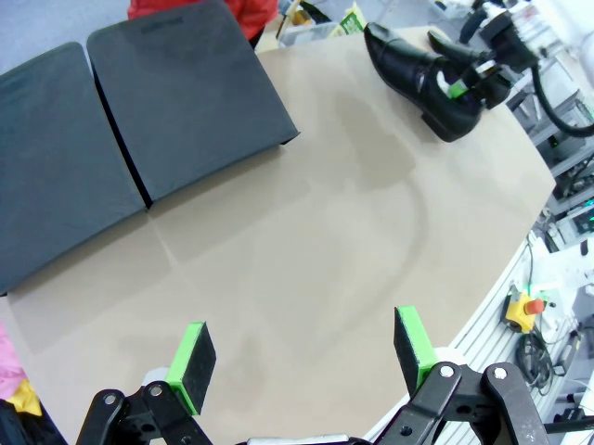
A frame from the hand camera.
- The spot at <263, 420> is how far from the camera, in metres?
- 0.362 metres.
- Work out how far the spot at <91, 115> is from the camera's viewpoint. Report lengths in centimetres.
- 32.7 centimetres.
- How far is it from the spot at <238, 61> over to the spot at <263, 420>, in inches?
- 18.4 inches.
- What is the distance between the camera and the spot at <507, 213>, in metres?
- 0.637 metres.
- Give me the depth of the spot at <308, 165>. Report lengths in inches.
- 19.9 inches.
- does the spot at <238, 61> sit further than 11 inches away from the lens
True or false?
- True.
